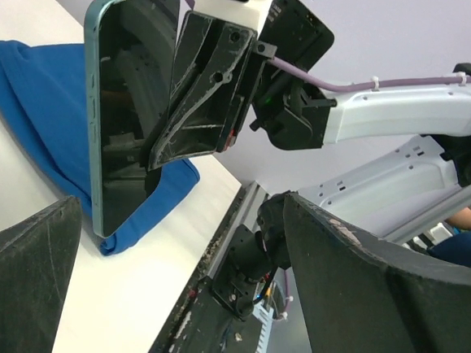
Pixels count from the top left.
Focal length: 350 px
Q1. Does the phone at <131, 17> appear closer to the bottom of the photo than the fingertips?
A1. No.

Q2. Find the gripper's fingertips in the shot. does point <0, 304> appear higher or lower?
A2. Point <0, 304> is lower in the shot.

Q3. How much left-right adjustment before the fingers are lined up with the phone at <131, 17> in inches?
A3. Probably 0.9 in left.

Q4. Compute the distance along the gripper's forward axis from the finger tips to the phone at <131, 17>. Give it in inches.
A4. Around 2.8 in to go.

